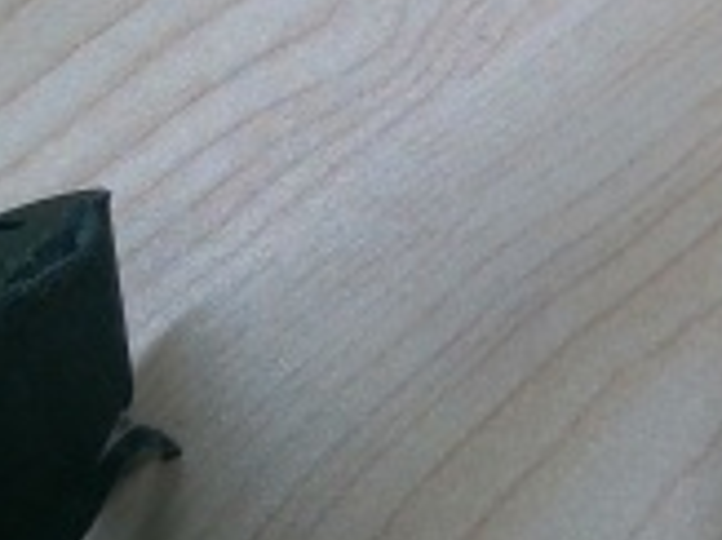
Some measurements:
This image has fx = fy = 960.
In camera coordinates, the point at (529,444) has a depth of 9.8 centimetres.
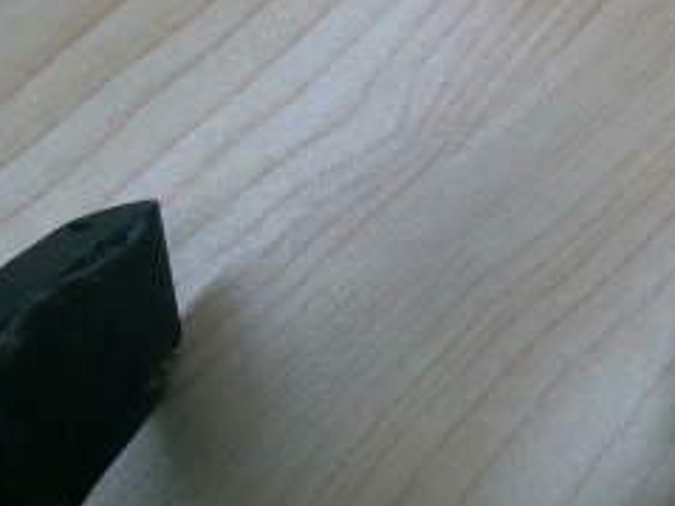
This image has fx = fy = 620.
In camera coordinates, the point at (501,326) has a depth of 9.3 centimetres.
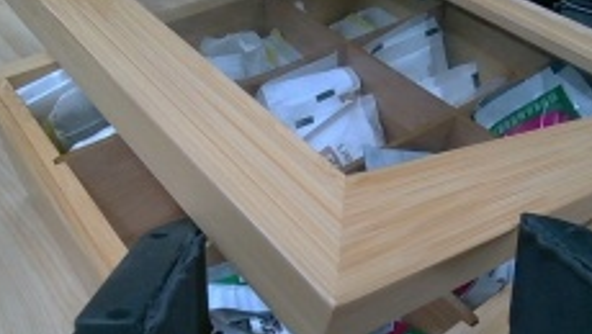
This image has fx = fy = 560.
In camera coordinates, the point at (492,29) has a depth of 28.4 centimetres.
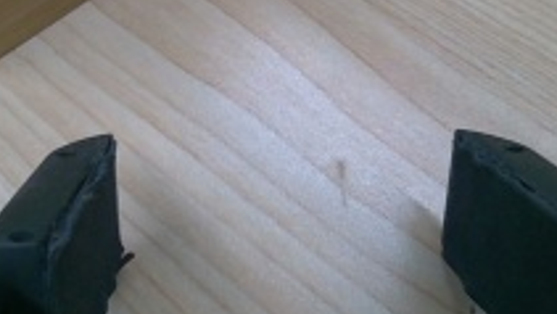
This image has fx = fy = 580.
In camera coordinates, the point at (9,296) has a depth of 6.1 centimetres.
